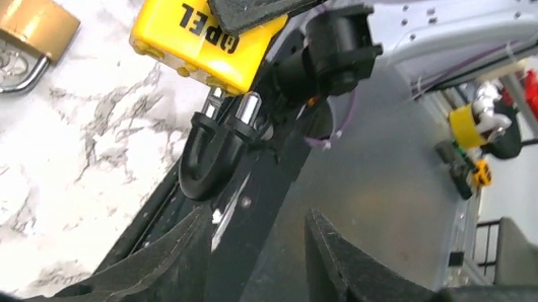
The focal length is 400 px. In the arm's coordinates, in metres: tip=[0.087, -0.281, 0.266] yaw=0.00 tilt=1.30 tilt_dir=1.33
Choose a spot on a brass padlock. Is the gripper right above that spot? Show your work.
Brass padlock: pixel (14, 13)
Where the gripper would land: (72, 266)
Error right in the picture ≈ -0.083 m
Error up in the picture ≈ 0.196 m
Picture right, in the arm's axes = (cos(yaw), sin(yaw)) = (cos(0.00), sin(0.00)) = (1.000, 0.000)
Picture up, in the arm's axes = (-sin(yaw), cos(yaw)) = (0.000, 1.000)
Move = error right * picture right + error up * picture up = -0.083 * (1.000, 0.000) + 0.196 * (0.000, 1.000) = (-0.083, 0.196) m
Target = tip + move = (0.087, -0.281) + (-0.083, 0.196) = (0.004, -0.085) m
Length of the move = sqrt((-0.083)^2 + 0.196^2) = 0.213 m
Lined up (within 0.02 m)? 0.213 >= 0.02, so no
